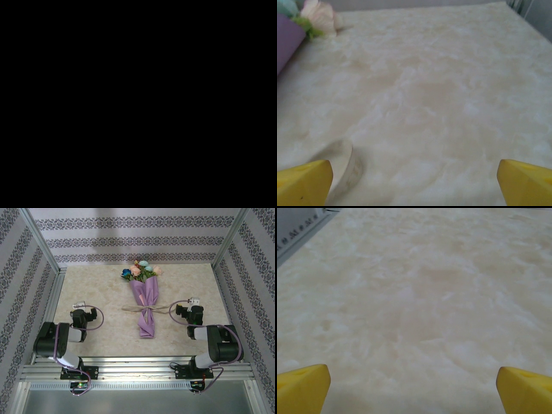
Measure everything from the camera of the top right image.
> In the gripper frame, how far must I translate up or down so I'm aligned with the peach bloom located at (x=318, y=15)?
up by 8.7cm
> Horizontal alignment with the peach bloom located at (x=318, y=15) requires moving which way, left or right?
left
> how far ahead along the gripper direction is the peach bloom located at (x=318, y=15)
27.9cm
